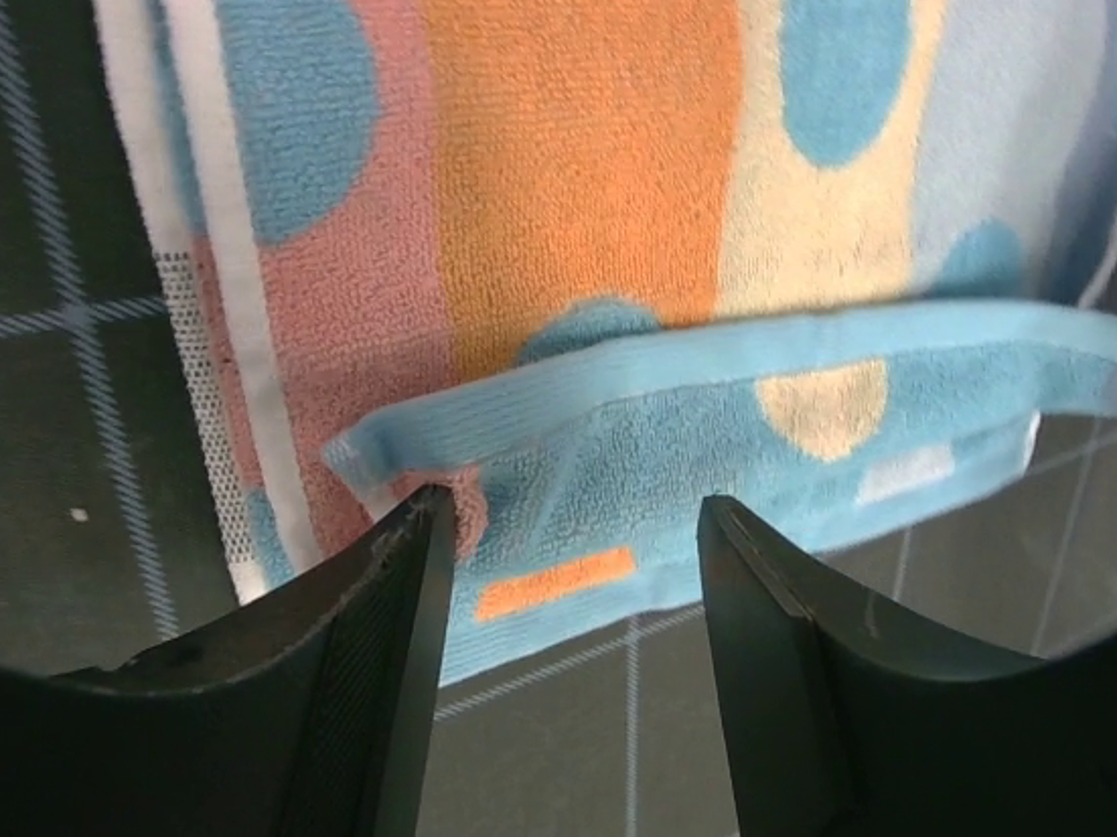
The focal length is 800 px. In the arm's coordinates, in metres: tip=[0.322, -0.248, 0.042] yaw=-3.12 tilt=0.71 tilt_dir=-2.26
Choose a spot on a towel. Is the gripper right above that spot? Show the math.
Towel: pixel (584, 221)
Where the gripper would land: (538, 473)
Offset right in the picture ≈ 0.014 m
Offset up in the picture ≈ 0.049 m
Picture right, in the arm's axes = (cos(yaw), sin(yaw)) = (cos(-3.12), sin(-3.12)) = (-1.000, -0.022)
Picture up, in the arm's axes = (-sin(yaw), cos(yaw)) = (0.022, -1.000)
Move = offset right * picture right + offset up * picture up = 0.014 * (-1.000, -0.022) + 0.049 * (0.022, -1.000) = (-0.013, -0.049) m
Target = tip + move = (0.322, -0.248) + (-0.013, -0.049) = (0.309, -0.297) m
Distance to move = sqrt((-0.013)^2 + (-0.049)^2) = 0.051 m
Lined up (within 0.02 m)? 0.051 >= 0.02, so no
